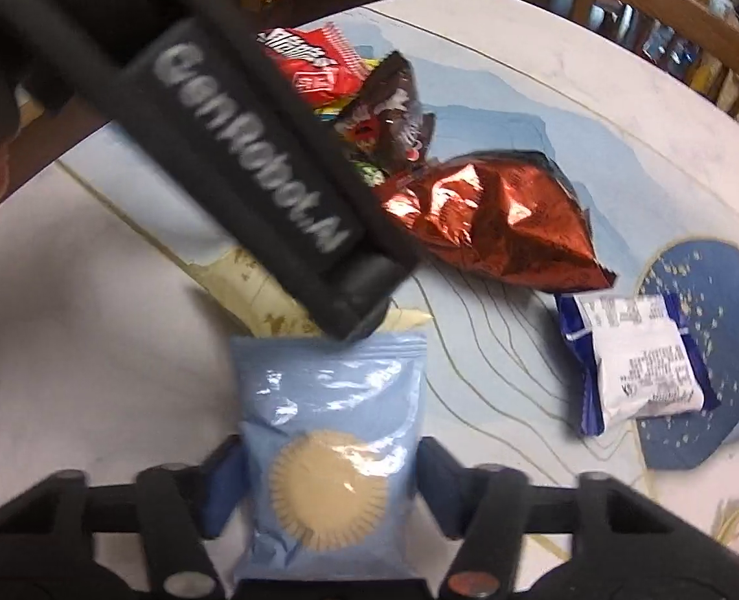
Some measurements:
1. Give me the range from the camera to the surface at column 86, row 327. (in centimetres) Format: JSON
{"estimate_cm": 18.5}
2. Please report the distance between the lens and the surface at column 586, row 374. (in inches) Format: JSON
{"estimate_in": 7.1}
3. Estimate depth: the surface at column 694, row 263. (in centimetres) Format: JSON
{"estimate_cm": 24.4}
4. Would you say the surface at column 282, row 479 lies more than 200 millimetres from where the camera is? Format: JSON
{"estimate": false}
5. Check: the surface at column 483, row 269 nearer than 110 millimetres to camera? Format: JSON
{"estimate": false}
